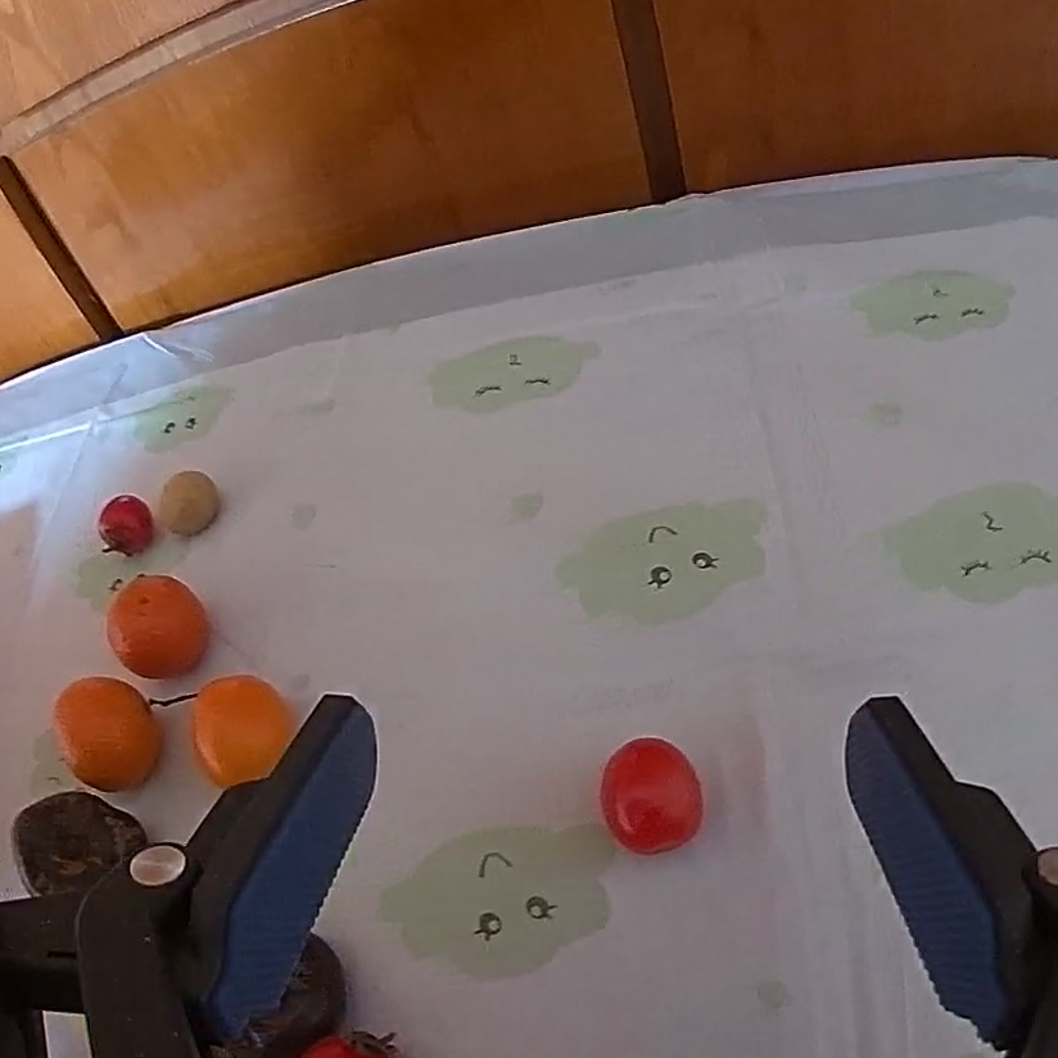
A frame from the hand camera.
Would the lone red fruit go between two walls 5cm apart? Answer yes or no. Yes
